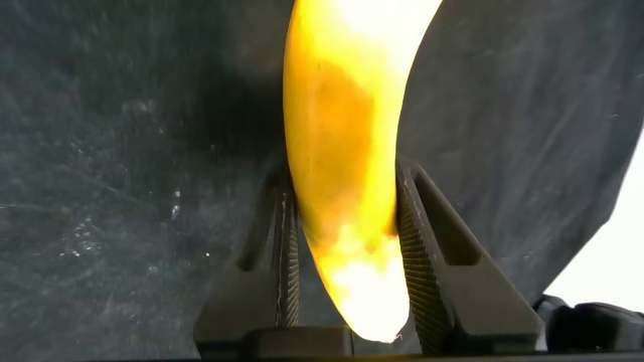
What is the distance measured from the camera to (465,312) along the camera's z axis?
6.5 centimetres

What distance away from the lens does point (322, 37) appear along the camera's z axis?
7.5 centimetres

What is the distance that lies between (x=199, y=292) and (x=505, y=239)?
0.272 metres

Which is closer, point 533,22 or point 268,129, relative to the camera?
point 268,129

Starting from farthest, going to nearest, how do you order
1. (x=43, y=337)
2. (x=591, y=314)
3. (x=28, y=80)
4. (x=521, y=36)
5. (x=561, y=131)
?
(x=591, y=314) → (x=561, y=131) → (x=521, y=36) → (x=43, y=337) → (x=28, y=80)

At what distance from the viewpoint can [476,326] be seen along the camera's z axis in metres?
0.062

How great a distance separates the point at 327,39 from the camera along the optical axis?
75 mm

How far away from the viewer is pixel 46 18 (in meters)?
0.082

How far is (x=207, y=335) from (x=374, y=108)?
0.210ft

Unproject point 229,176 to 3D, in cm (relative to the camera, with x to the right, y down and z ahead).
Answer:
(-3.3, -0.1, 12.5)

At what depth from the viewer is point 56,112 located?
0.089 m

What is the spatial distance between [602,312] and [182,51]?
447 mm

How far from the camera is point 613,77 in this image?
31.2 centimetres

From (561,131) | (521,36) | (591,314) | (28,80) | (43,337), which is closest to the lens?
(28,80)

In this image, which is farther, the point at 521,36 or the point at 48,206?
the point at 521,36

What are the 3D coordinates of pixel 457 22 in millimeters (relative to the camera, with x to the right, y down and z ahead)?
(74, -82, 168)

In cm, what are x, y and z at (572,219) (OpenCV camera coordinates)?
(30.6, 4.8, 38.4)

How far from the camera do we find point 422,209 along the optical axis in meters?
0.091

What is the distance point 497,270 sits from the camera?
7.3cm

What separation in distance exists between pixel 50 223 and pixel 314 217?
0.261 feet

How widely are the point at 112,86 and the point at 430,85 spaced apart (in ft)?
0.478

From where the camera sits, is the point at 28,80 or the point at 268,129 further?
the point at 268,129

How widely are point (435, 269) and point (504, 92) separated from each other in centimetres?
19.0
